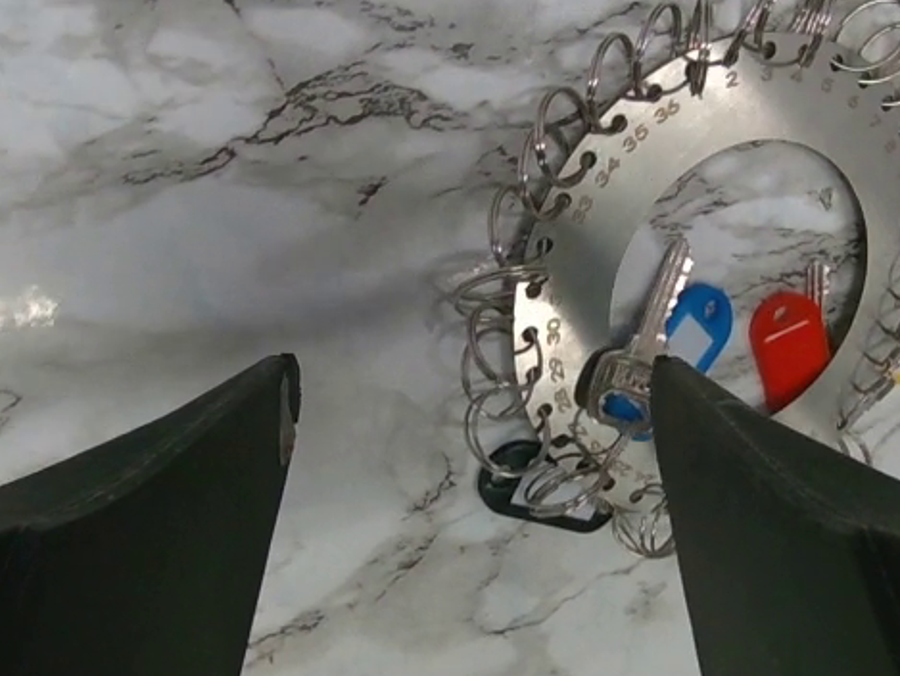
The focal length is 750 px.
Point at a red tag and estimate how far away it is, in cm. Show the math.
Position in the image: (791, 348)
Endpoints: (754, 358), (827, 339)
Apparent span = √((827 − 754)² + (358 − 339)²) = 75 px
Real span ≈ 2.3 cm
Distance = focal length × real span / apparent span = 750 × 2.3 / 75 = 23.0 cm
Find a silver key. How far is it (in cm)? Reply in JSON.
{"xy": [620, 386], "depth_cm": 20.3}
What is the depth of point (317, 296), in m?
0.17
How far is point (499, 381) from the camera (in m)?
0.20
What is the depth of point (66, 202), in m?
0.14
